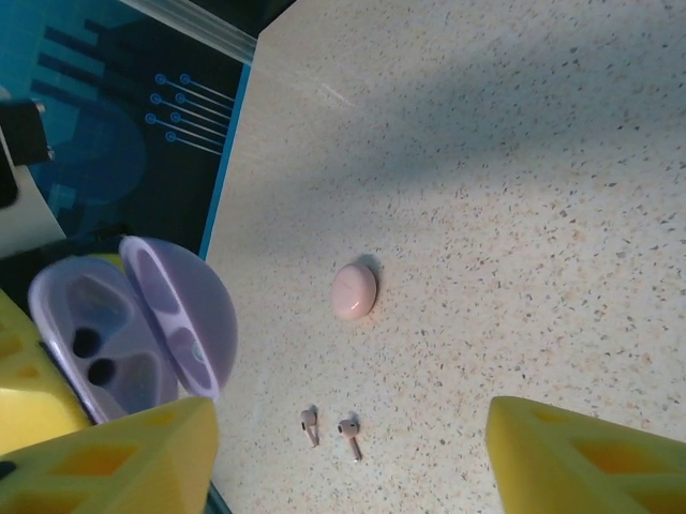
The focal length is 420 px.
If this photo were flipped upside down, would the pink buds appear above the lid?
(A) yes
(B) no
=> (A)
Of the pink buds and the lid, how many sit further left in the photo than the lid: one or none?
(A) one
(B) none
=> (B)
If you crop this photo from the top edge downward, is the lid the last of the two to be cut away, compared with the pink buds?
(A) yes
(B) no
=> (B)
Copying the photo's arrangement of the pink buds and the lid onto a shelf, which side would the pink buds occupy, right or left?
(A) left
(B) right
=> (B)
